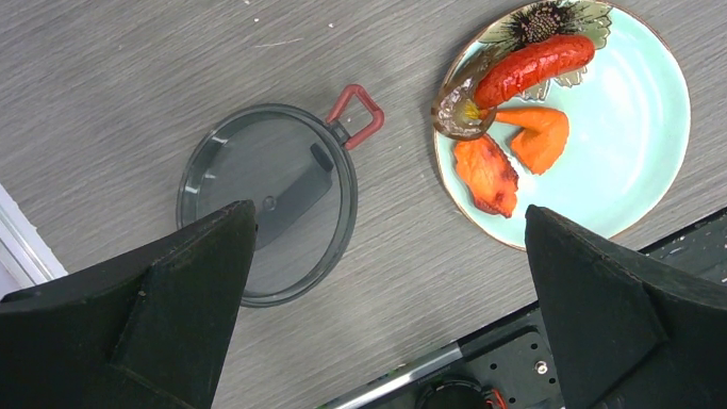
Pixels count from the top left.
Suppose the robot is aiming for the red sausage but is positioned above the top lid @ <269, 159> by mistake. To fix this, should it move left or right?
Right.
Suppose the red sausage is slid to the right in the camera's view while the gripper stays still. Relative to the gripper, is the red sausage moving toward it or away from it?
Away from it.
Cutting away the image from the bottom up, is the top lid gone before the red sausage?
Yes.
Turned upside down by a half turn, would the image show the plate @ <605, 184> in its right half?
No.
